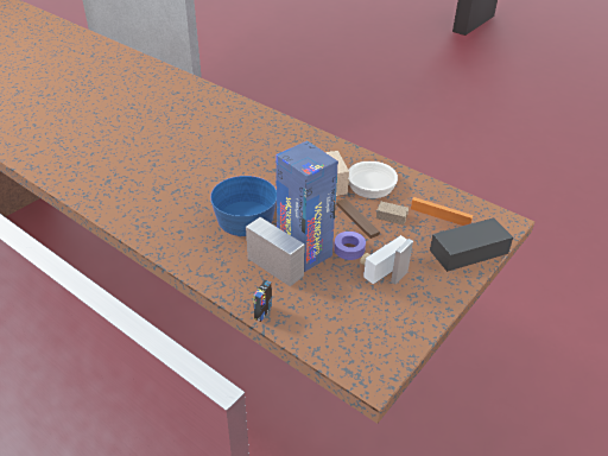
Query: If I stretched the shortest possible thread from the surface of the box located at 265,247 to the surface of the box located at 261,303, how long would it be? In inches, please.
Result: 2
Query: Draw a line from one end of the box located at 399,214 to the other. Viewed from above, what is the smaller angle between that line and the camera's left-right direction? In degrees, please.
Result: 20
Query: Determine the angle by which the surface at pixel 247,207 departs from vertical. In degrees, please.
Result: 89
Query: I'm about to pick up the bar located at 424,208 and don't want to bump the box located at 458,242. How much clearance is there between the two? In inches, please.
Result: 1
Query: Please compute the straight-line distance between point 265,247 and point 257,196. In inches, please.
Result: 8
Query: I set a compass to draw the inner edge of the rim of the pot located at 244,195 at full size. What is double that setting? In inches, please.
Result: 5
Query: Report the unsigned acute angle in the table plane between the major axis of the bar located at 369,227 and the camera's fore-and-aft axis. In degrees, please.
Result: 31
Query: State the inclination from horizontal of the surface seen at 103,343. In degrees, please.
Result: 90
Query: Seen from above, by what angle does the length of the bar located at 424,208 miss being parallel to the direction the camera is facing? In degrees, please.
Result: 64
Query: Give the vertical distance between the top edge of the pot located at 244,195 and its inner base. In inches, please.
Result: 2
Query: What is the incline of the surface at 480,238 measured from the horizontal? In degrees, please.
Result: 0
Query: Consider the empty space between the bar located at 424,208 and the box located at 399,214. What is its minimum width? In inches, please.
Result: 1
